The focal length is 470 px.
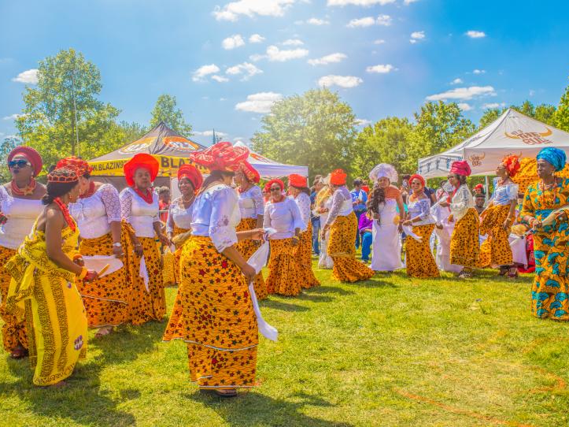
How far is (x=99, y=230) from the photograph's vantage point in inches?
214

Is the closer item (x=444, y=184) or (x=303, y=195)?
(x=303, y=195)

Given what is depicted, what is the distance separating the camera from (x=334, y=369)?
4.49 m

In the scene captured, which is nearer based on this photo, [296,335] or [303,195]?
[296,335]

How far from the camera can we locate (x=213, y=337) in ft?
12.0

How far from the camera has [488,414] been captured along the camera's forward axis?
11.3 ft

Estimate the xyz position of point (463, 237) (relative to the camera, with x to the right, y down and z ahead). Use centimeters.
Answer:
(348, 47, 920)

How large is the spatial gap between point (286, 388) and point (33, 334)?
7.20ft

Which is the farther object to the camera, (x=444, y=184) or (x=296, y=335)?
(x=444, y=184)

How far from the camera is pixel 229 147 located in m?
3.77

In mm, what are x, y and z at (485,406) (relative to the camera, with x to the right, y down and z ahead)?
(1525, 1463, 3582)

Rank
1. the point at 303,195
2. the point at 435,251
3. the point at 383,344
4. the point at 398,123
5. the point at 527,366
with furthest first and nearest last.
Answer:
the point at 398,123 → the point at 435,251 → the point at 303,195 → the point at 383,344 → the point at 527,366

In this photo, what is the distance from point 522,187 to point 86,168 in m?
7.05

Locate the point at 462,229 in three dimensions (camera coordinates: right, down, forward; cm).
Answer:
(346, 31, 920)

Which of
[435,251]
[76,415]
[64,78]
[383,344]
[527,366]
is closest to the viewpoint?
[76,415]

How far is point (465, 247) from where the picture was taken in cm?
918

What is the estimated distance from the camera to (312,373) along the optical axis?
4.38m

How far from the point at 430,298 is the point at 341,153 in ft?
126

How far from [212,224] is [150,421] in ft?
4.98

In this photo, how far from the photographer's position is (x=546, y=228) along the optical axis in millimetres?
5645

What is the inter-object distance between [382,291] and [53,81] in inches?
1624

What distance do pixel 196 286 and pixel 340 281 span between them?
19.1 ft

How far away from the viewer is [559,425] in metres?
3.24
